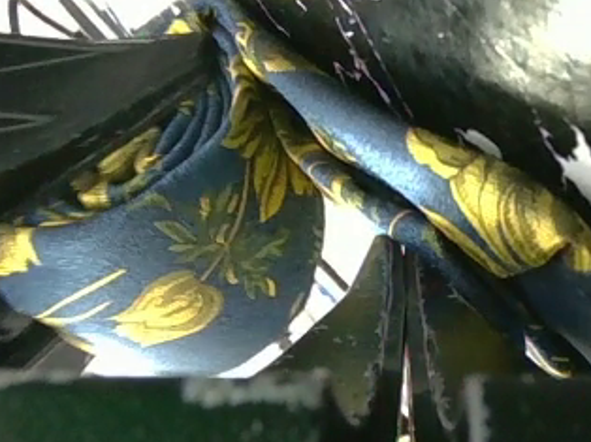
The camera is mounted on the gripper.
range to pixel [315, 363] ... 85 mm
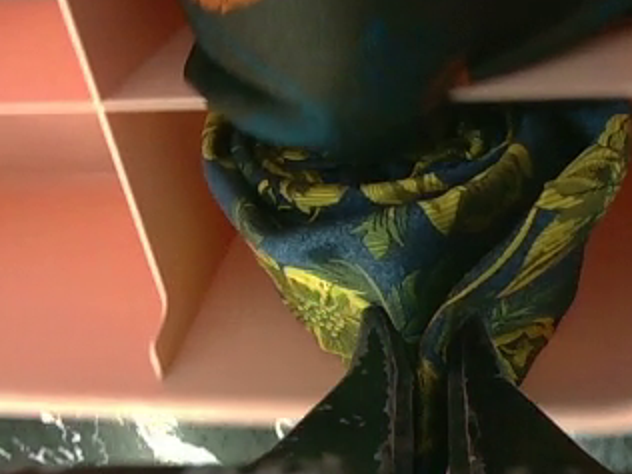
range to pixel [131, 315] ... 191 mm
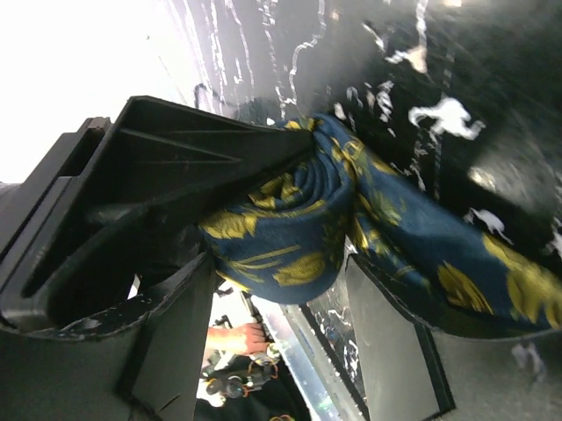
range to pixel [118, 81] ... 742 mm
